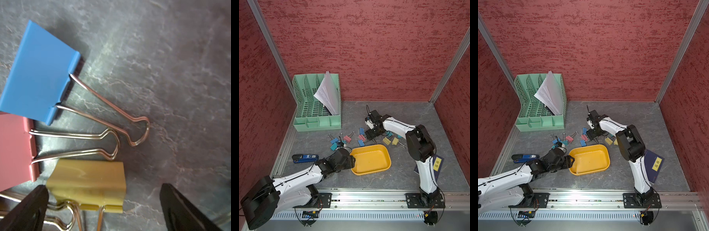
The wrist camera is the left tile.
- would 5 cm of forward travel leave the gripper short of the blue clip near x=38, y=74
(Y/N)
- N
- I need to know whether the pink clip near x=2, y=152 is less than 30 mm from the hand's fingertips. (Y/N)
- N
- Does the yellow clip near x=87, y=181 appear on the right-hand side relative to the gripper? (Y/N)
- N
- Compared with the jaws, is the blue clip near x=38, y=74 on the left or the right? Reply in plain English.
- To reach the blue clip near x=38, y=74, the hand has to go left.
